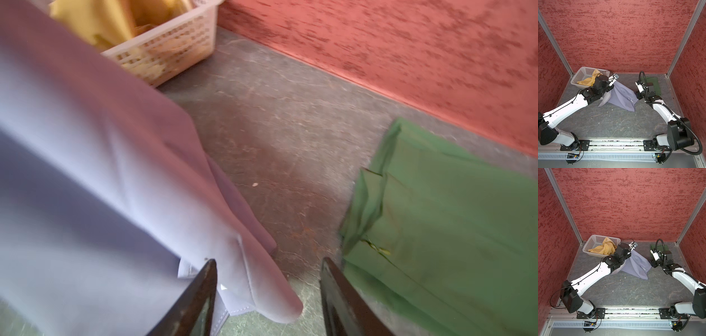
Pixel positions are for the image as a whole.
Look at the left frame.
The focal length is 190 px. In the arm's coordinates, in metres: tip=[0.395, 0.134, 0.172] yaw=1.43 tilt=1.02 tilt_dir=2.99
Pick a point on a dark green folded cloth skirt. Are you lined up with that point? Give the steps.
Dark green folded cloth skirt: at (452, 217)
Going straight down, the gripper lands at: (265, 282)
Error right in the picture ~ 0.234 m
Error up in the picture ~ 0.066 m
Picture right, in the arm's axes = (cos(yaw), sin(yaw)) = (cos(1.43), sin(1.43)) = (0.140, 0.990)
Picture up, in the arm's axes = (-sin(yaw), cos(yaw)) = (-0.990, 0.140)
Move = error right * picture right + error up * picture up = 0.234 * (0.140, 0.990) + 0.066 * (-0.990, 0.140) = (-0.033, 0.241) m
Target = tip + move = (0.395, 0.134) + (-0.033, 0.241) = (0.362, 0.375) m
Distance to move = sqrt((-0.033)**2 + 0.241**2) = 0.243 m
Lined up (within 0.02 m)? 0.243 >= 0.02, so no
